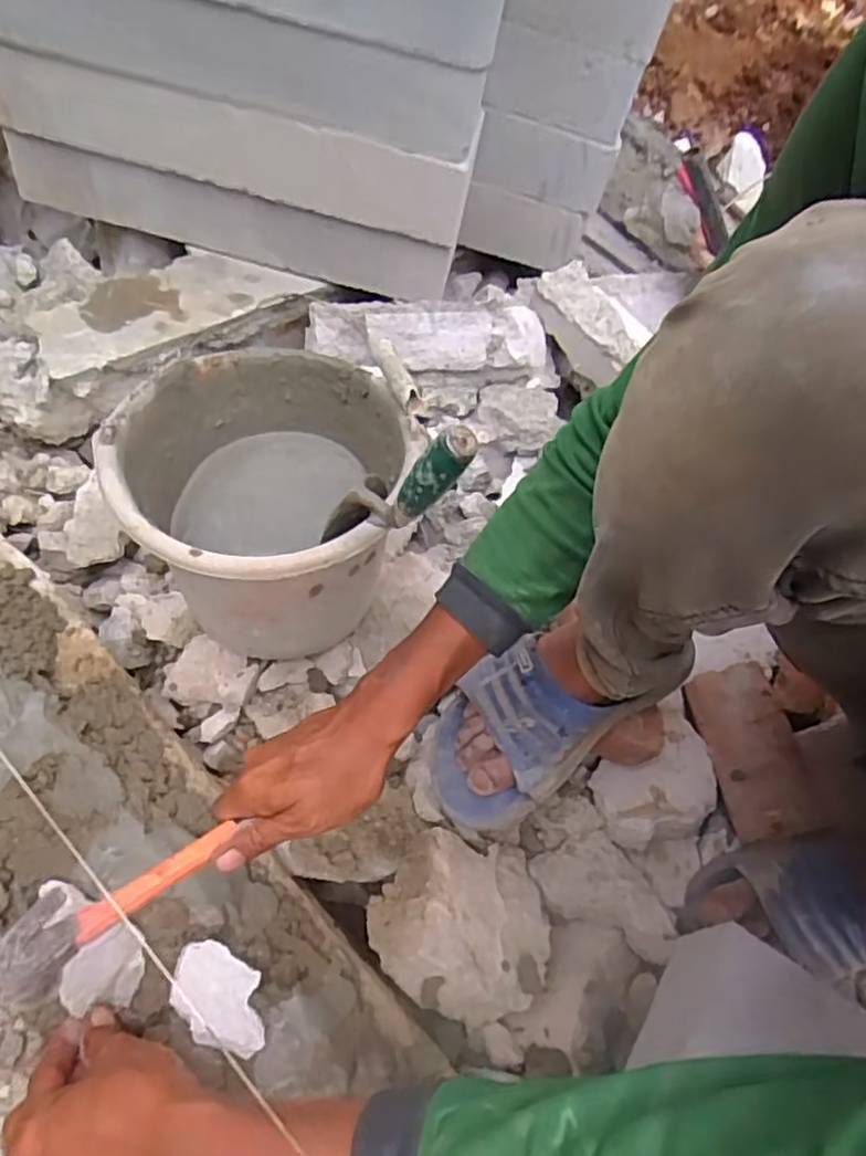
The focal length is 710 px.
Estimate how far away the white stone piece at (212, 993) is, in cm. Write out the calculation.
Edge pixels: (215, 940), (215, 1047)
Real span ≈ 7.3 cm
Apparent span = 1047 - 940 = 107 px
Distance = focal length * real span / apparent span = 710 * 7.3 / 107 = 48.4 cm
